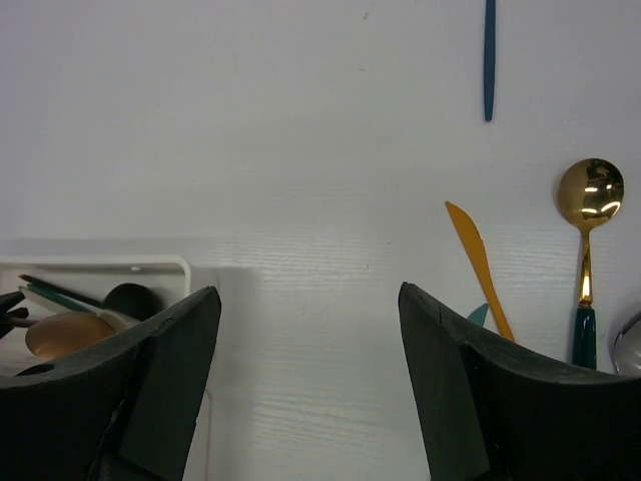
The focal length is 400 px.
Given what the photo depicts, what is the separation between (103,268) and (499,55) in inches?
14.77

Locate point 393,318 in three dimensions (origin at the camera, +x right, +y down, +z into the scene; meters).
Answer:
(0.053, 0.057, 0.300)

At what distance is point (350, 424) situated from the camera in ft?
0.97

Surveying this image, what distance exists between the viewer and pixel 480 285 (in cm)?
28.7

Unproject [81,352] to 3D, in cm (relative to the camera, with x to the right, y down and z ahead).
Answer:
(-5.4, 2.4, 8.8)

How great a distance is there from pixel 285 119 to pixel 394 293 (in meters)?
0.18

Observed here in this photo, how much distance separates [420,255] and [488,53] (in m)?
0.17

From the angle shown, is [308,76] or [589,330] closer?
[589,330]

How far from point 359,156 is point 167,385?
259mm

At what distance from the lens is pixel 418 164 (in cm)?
31.1

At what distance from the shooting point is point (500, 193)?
0.959ft

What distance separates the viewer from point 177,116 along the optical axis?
37.6 cm

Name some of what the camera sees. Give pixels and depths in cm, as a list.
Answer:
- dark blue knife (490, 60): 30.7 cm
- orange knife (480, 265): 28.9 cm
- teal handle (584, 337): 26.0 cm

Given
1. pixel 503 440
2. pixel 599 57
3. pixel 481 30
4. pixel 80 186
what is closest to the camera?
pixel 503 440

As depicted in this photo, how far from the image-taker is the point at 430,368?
10.7cm

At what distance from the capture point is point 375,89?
329 millimetres

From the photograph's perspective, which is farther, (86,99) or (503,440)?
(86,99)

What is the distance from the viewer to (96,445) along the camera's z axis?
6.9 cm
